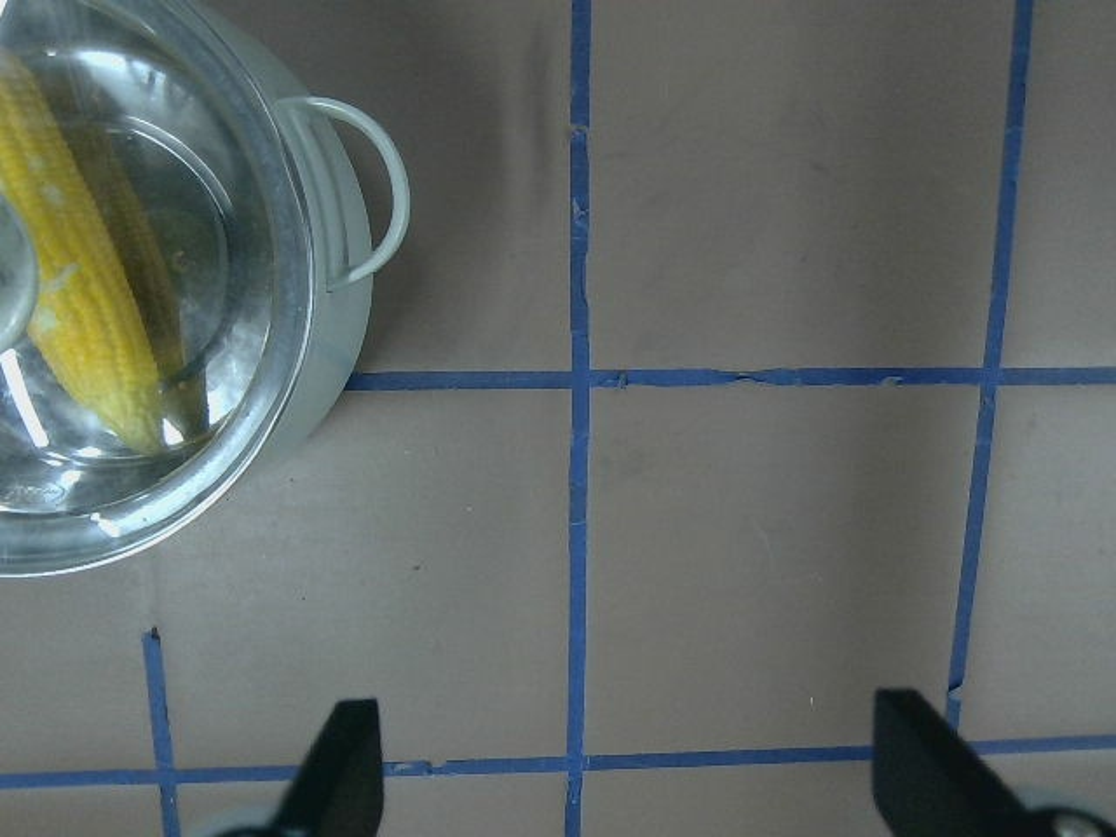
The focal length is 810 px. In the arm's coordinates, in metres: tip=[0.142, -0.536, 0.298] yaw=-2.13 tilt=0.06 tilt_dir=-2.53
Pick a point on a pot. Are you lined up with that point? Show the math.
Pot: at (340, 332)
Where the gripper would land: (553, 449)
Error right in the picture ≈ -0.094 m
Error up in the picture ≈ 0.072 m
Picture right, in the arm's axes = (cos(yaw), sin(yaw)) = (cos(-2.13), sin(-2.13)) = (-0.531, -0.848)
Picture up, in the arm's axes = (-sin(yaw), cos(yaw)) = (0.848, -0.531)
Move = error right * picture right + error up * picture up = -0.094 * (-0.531, -0.848) + 0.072 * (0.848, -0.531) = (0.111, 0.041) m
Goal = tip + move = (0.142, -0.536) + (0.111, 0.041) = (0.253, -0.495) m
Distance to move = sqrt(0.111^2 + 0.041^2) = 0.118 m
Lined up (within 0.02 m)? 0.118 >= 0.02, so no
